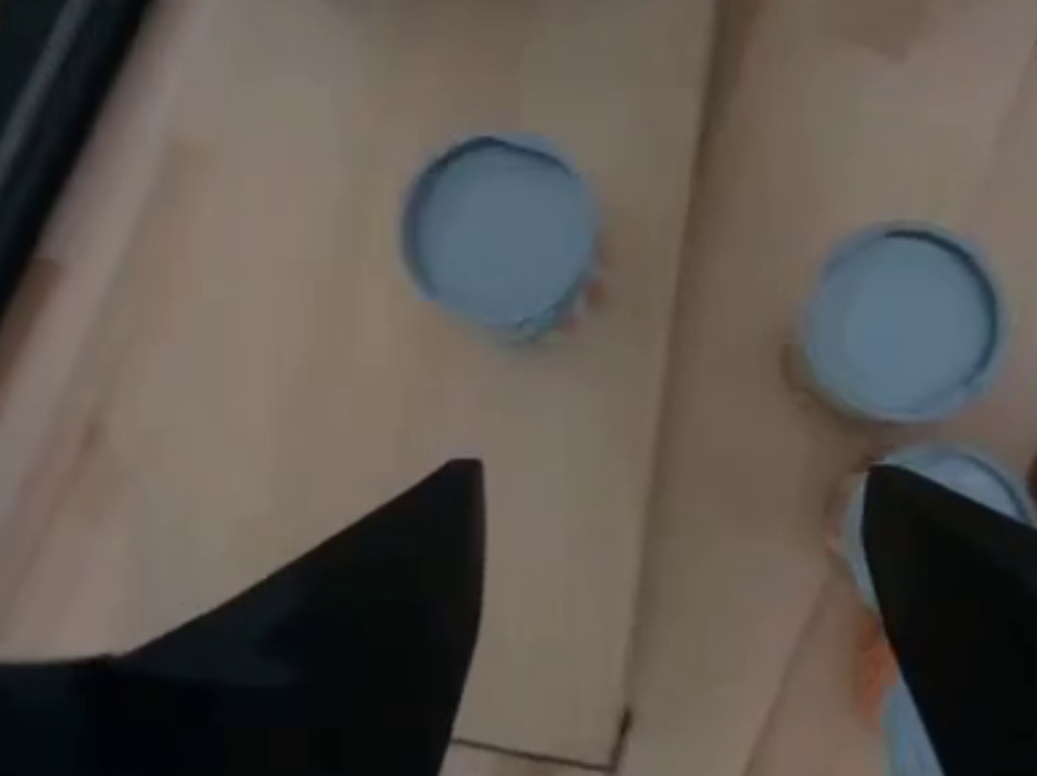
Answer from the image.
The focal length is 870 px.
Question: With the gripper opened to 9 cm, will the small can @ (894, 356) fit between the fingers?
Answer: yep

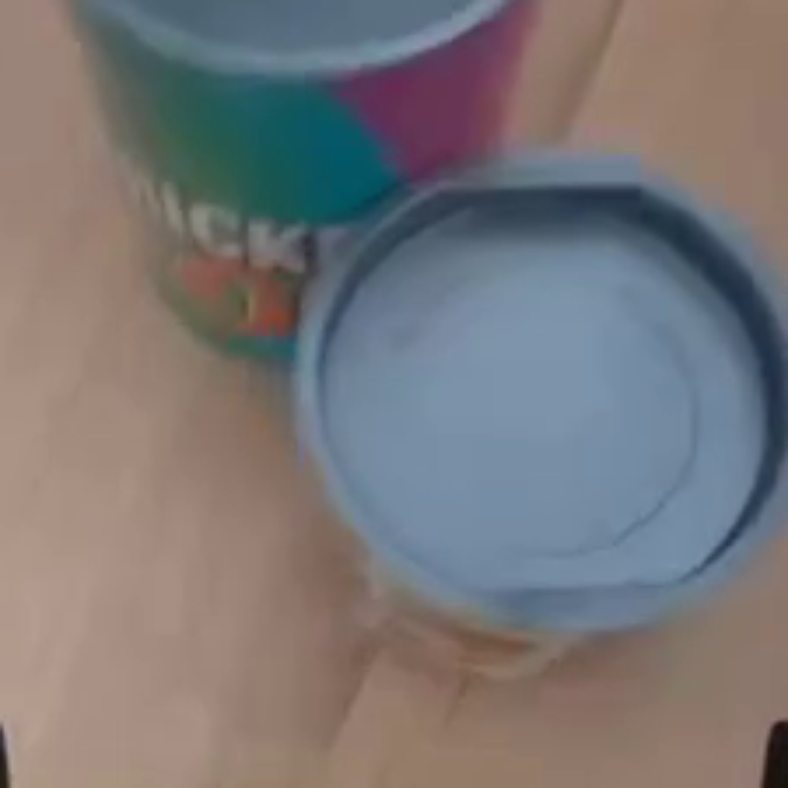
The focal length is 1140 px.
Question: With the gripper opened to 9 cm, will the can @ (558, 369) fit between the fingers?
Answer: yep

